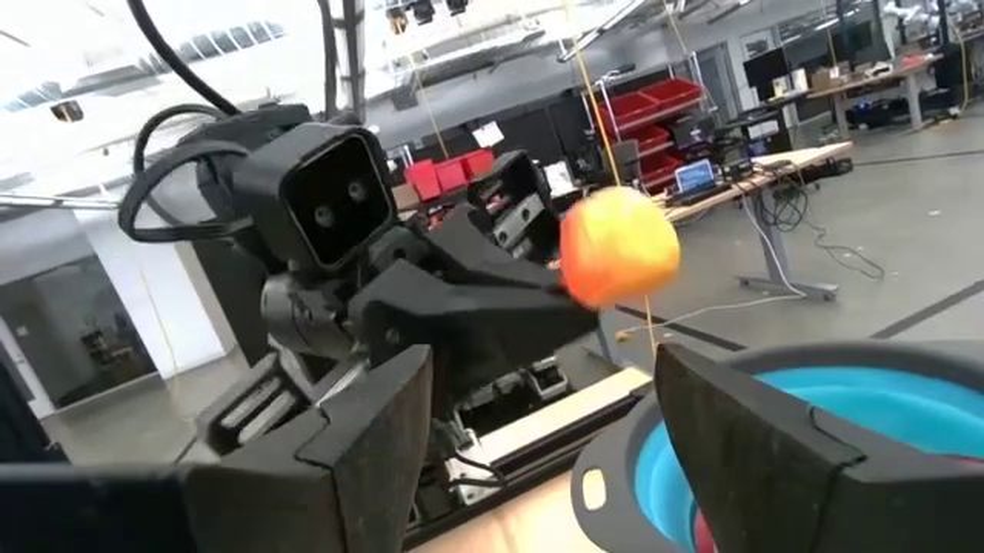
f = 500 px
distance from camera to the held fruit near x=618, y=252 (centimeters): 12.2
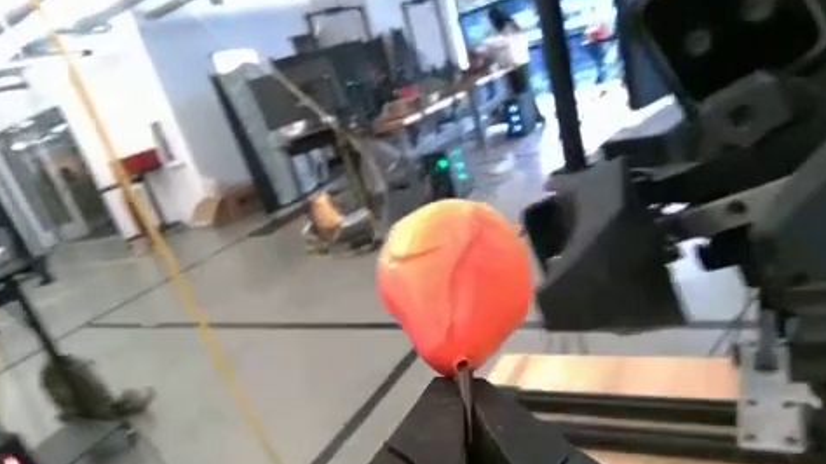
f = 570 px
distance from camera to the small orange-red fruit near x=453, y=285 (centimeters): 10.4
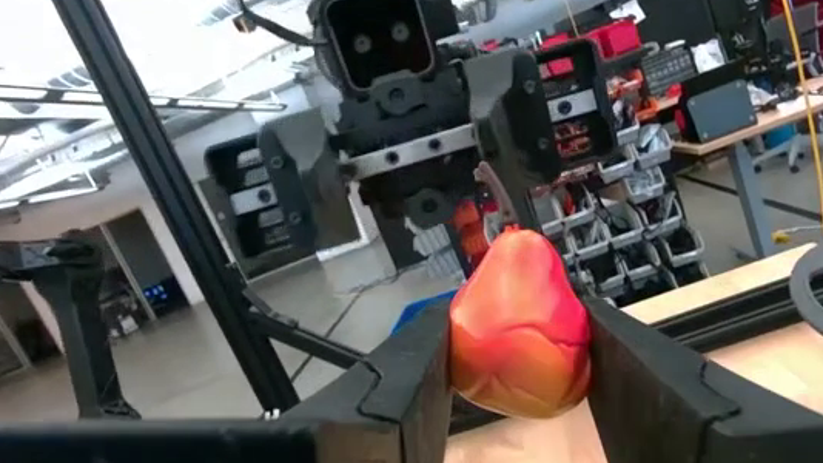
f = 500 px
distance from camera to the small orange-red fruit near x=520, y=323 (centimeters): 8.9
